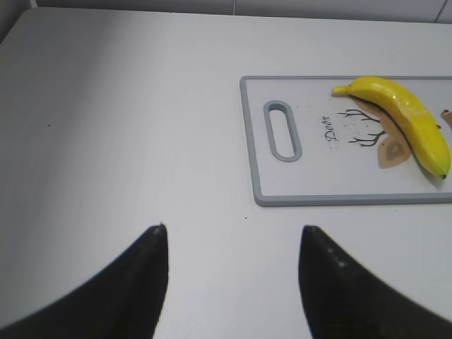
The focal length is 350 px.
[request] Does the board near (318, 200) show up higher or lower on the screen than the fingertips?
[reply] higher
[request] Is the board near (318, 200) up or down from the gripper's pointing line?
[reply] down
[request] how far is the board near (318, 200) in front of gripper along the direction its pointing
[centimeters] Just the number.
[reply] 25.3
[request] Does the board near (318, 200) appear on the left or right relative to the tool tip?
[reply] right
